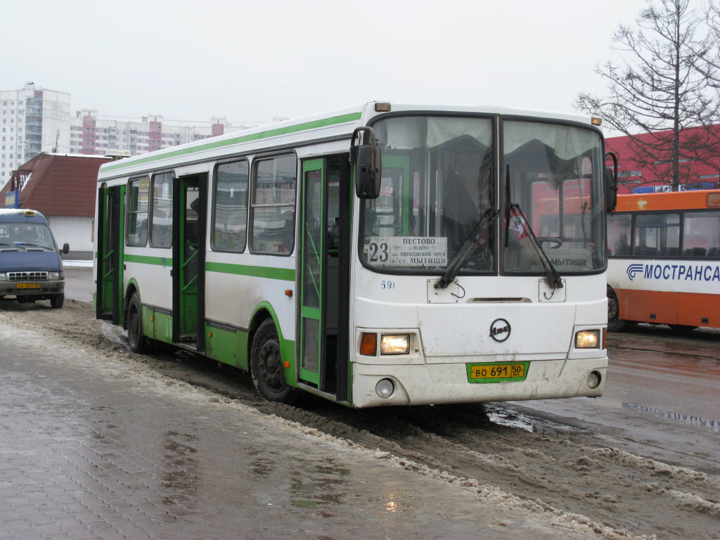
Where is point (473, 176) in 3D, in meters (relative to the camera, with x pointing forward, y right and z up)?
(7.44, 0.96, 0.79)

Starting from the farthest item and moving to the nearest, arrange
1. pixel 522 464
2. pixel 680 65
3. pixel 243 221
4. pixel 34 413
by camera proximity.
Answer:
1. pixel 680 65
2. pixel 243 221
3. pixel 34 413
4. pixel 522 464

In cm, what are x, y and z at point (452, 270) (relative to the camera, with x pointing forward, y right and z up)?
(727, 77, 0)

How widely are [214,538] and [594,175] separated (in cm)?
496

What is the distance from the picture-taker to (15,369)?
35.3 feet

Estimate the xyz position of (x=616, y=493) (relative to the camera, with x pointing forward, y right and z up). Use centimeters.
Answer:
(594, 174, -152)

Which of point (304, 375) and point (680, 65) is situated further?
point (680, 65)

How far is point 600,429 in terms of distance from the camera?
8.32m

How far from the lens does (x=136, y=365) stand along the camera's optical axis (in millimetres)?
11492

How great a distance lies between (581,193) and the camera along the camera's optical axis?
26.1ft

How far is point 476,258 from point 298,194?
198cm

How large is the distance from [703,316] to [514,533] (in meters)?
13.2

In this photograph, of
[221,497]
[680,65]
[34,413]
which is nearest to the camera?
[221,497]

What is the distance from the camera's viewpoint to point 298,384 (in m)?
8.34

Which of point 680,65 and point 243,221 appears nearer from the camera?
point 243,221

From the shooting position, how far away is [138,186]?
1324 centimetres

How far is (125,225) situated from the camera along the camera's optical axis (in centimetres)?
1379

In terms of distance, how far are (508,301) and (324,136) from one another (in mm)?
2249

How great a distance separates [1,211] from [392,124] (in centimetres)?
1742

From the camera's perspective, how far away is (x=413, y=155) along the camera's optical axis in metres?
7.29

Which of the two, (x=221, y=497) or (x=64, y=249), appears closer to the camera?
(x=221, y=497)

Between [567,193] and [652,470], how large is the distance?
258 cm

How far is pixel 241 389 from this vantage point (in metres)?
10.2
